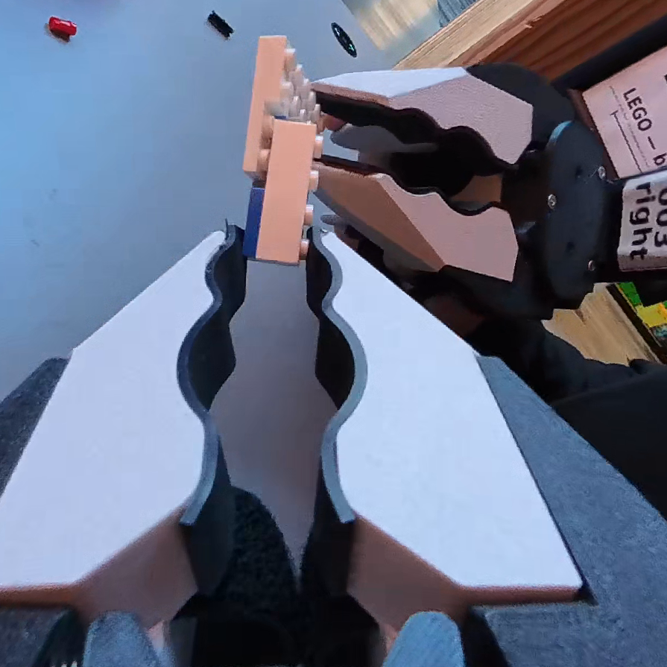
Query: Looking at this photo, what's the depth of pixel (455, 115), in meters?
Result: Approximately 0.198 meters.
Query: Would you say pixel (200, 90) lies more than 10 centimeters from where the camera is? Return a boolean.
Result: True
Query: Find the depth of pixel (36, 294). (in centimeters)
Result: Approximately 17.4 centimeters.
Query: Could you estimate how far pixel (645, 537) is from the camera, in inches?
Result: Approximately 2.9 inches.
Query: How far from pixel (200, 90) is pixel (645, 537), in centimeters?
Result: Approximately 28.6 centimeters.
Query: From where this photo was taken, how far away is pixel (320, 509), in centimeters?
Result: Approximately 8.0 centimeters.
